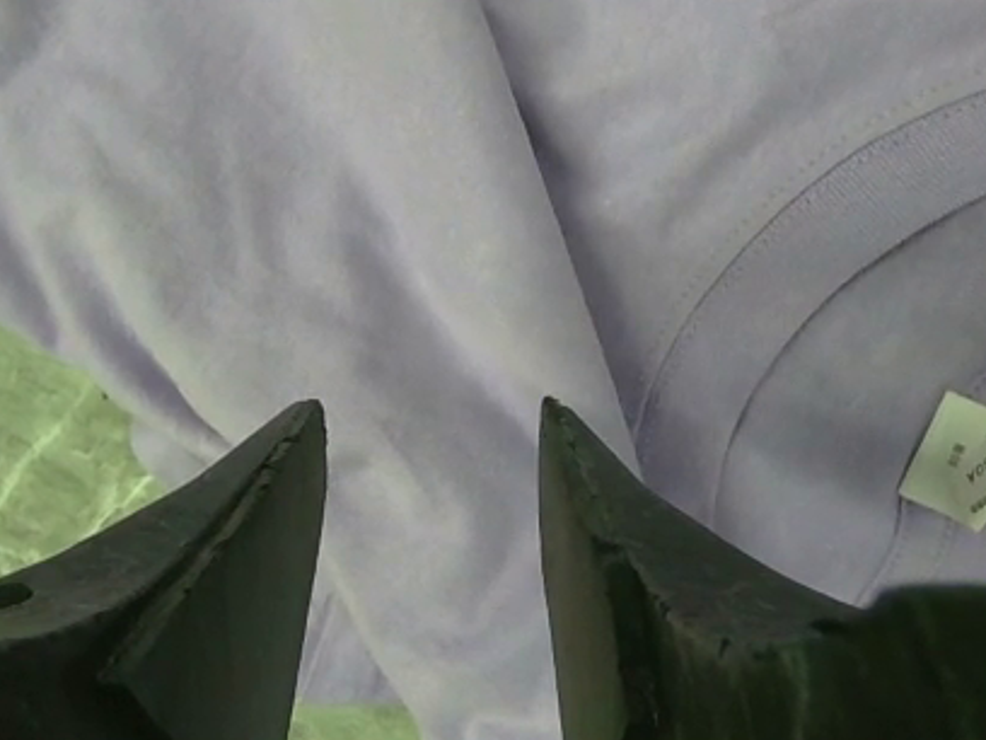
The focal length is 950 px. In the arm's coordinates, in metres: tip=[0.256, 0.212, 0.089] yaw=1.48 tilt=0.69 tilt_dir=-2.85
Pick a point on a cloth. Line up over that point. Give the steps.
Cloth: pixel (735, 93)
Where the gripper would land: (530, 323)
Error right in the image ≈ 0.041 m
Error up in the image ≈ 0.049 m
Image right, in the arm's axes = (cos(yaw), sin(yaw)) = (cos(1.48), sin(1.48)) = (0.091, 0.996)
Image up, in the arm's axes = (-sin(yaw), cos(yaw)) = (-0.996, 0.091)
Move = error right · image right + error up · image up = 0.041 · (0.091, 0.996) + 0.049 · (-0.996, 0.091) = (-0.045, 0.045) m
Goal = tip + move = (0.256, 0.212) + (-0.045, 0.045) = (0.211, 0.257) m
Distance to move = √((-0.045)² + 0.045²) = 0.064 m
Lined up already (within 0.02 m)? 0.064 ≥ 0.02, so no
